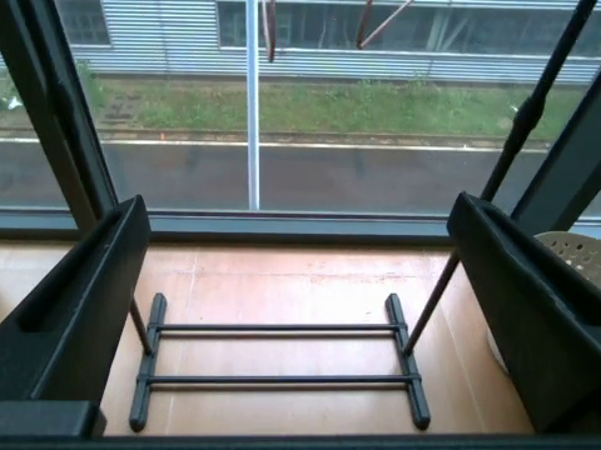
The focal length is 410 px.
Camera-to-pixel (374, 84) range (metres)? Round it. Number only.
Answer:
1.1
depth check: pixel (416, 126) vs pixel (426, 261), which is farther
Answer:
pixel (426, 261)
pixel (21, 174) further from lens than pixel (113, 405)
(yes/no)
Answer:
Yes.
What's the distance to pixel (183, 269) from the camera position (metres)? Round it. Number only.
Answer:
1.3
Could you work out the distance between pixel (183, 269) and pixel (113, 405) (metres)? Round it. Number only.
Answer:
0.5
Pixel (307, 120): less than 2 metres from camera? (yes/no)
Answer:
Yes.
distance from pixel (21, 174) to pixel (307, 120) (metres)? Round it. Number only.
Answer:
1.0
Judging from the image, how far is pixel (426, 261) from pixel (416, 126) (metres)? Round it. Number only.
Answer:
0.5
